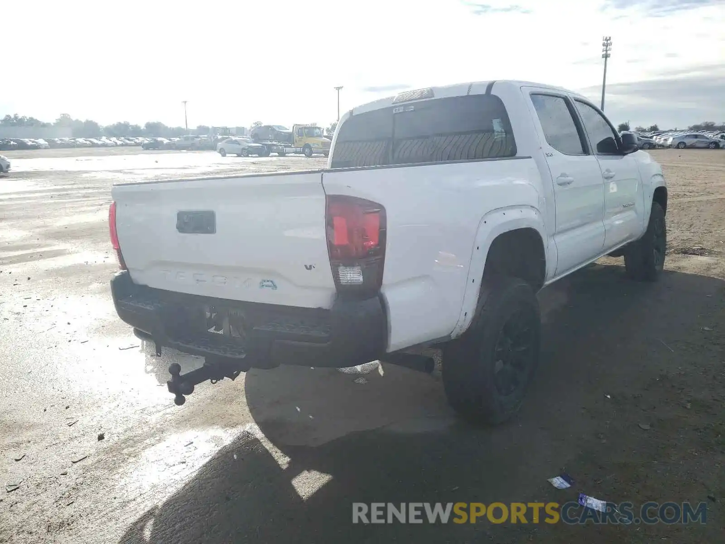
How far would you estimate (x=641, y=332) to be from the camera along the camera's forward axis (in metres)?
4.91

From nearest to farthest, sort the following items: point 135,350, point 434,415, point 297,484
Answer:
point 297,484, point 434,415, point 135,350

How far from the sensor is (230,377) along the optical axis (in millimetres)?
3090

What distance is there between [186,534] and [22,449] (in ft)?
4.93

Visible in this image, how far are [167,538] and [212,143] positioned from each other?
6121 cm

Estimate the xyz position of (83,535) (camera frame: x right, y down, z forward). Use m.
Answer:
(-1.32, 1.24, 2.57)

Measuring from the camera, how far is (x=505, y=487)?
2.81 m

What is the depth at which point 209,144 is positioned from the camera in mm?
59688

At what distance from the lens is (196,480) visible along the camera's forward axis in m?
2.95

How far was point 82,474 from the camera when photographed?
10.00 feet

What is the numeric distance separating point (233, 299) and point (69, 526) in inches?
52.6

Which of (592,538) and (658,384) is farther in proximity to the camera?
(658,384)

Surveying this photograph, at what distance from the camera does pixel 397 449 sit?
3.20 meters

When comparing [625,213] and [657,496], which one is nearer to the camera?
[657,496]

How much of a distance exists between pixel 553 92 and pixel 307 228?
9.43ft

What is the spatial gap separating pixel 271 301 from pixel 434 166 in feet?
3.58

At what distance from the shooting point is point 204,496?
9.23 feet

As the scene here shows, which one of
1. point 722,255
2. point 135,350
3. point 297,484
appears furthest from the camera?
point 722,255

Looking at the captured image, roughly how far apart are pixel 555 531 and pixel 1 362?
4.53 meters

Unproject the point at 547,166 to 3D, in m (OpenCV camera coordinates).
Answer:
(1.31, -0.75, 3.86)

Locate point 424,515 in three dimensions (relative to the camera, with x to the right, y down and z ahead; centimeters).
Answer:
(30, 118, 264)

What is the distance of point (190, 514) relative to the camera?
8.77 feet

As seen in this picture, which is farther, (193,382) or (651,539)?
(193,382)
